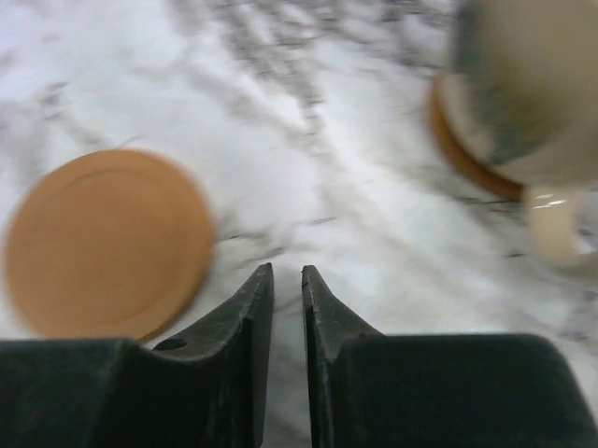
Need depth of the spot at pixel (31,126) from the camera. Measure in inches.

Around 7.1 inches.

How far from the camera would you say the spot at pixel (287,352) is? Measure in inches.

Around 5.9 inches.

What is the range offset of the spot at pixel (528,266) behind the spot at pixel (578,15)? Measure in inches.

Around 2.8 inches.

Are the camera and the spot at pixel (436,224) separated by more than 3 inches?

Yes.

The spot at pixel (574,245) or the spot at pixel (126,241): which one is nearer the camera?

The spot at pixel (574,245).

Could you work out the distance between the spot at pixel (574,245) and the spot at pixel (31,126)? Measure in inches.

Around 9.4 inches.

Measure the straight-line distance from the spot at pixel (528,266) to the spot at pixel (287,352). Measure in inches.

Around 4.5 inches.

